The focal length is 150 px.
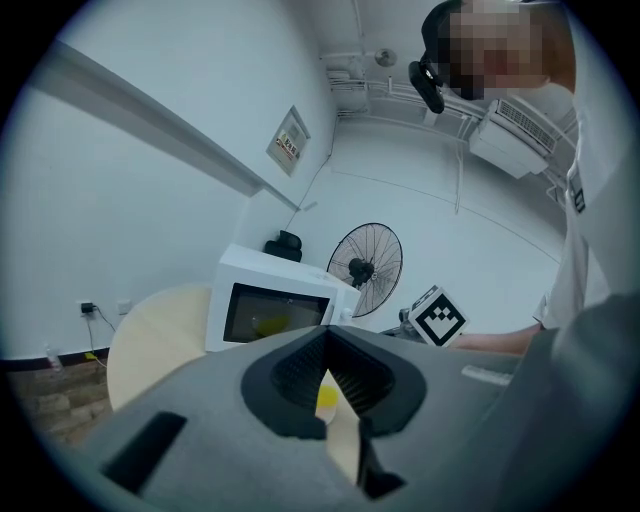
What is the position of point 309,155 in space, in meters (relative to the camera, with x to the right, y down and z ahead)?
(-0.162, -1.134, 1.550)

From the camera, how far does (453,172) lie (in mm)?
1387

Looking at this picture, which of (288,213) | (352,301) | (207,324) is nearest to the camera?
(207,324)

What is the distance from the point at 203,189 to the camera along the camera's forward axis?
0.822 m

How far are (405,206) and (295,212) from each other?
130.9 cm

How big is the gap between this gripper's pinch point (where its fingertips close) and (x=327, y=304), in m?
0.350

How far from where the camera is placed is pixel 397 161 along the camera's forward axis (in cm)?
158.3

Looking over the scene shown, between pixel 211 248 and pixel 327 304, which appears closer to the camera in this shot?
pixel 327 304

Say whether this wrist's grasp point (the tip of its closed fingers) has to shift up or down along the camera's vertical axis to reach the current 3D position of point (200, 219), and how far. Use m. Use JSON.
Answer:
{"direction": "up", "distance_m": 0.297}

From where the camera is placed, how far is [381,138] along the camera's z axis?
1641 millimetres

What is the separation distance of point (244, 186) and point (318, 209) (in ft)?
2.966

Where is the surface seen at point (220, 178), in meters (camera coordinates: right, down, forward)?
(-0.750, -0.551, 0.907)

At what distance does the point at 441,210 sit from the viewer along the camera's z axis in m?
1.427

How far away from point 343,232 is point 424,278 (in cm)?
103.0

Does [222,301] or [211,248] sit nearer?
[222,301]

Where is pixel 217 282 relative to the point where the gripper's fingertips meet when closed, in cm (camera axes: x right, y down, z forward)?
(-23.4, 0.8, 17.1)

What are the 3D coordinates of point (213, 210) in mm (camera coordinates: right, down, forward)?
(-813, -323, 950)

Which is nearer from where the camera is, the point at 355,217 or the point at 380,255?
the point at 380,255

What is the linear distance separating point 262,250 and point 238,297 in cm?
125.8

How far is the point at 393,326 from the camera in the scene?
1485 millimetres

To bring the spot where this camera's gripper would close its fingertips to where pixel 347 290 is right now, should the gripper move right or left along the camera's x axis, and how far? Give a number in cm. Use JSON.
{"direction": "right", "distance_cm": 6.8}

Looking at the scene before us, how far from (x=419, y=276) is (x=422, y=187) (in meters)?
1.028

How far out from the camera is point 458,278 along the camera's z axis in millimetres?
1334

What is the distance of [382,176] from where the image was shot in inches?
64.08

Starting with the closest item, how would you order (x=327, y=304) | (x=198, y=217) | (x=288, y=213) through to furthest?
(x=327, y=304) < (x=198, y=217) < (x=288, y=213)

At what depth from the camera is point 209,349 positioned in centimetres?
28.7

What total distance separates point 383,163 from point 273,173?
52.14 inches
